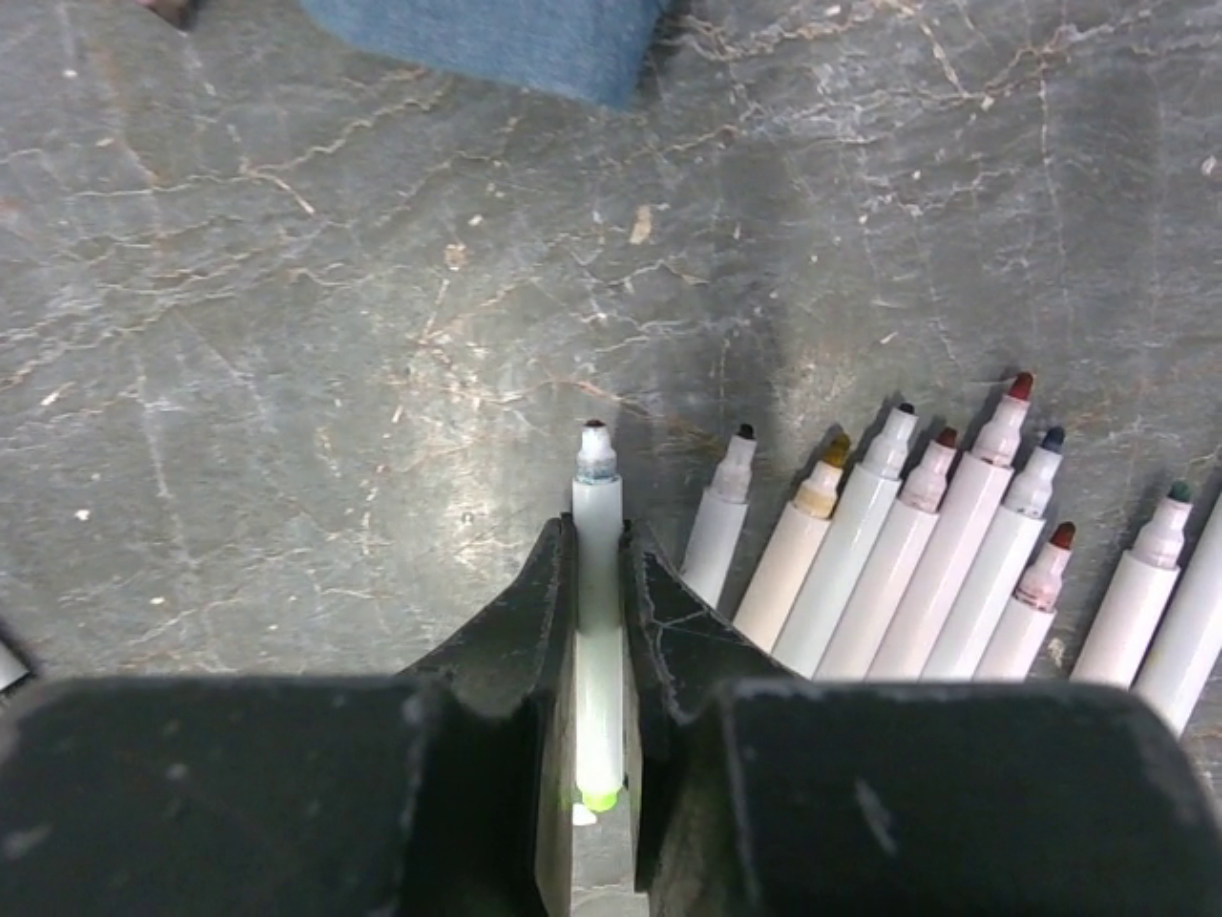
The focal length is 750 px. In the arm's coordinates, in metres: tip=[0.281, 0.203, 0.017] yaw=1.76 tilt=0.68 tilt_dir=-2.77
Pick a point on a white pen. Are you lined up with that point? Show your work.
White pen: at (804, 524)
Spot straight below the gripper: (601, 545)
Offset right in the picture ≈ 0.040 m
Offset up in the picture ≈ 0.006 m
Picture right, in the arm's axes = (cos(yaw), sin(yaw)) = (cos(1.76), sin(1.76)) = (-0.188, 0.982)
Picture up, in the arm's axes = (-sin(yaw), cos(yaw)) = (-0.982, -0.188)
Move = offset right * picture right + offset up * picture up = 0.040 * (-0.188, 0.982) + 0.006 * (-0.982, -0.188) = (-0.013, 0.038) m
Target = tip + move = (0.281, 0.203) + (-0.013, 0.038) = (0.268, 0.241) m
Distance to move = sqrt((-0.013)^2 + 0.038^2) = 0.040 m
Lined up (within 0.02 m)? 0.040 >= 0.02, so no
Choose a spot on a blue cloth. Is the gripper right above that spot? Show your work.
Blue cloth: at (579, 48)
Spot straight below the gripper: (601, 545)
Offset right in the picture ≈ 0.001 m
Offset up in the picture ≈ 0.084 m
Picture right, in the arm's axes = (cos(yaw), sin(yaw)) = (cos(1.76), sin(1.76)) = (-0.188, 0.982)
Picture up, in the arm's axes = (-sin(yaw), cos(yaw)) = (-0.982, -0.188)
Move = offset right * picture right + offset up * picture up = 0.001 * (-0.188, 0.982) + 0.084 * (-0.982, -0.188) = (-0.083, -0.015) m
Target = tip + move = (0.281, 0.203) + (-0.083, -0.015) = (0.198, 0.188) m
Distance to move = sqrt((-0.083)^2 + (-0.015)^2) = 0.084 m
Lined up (within 0.02 m)? 0.084 >= 0.02, so no
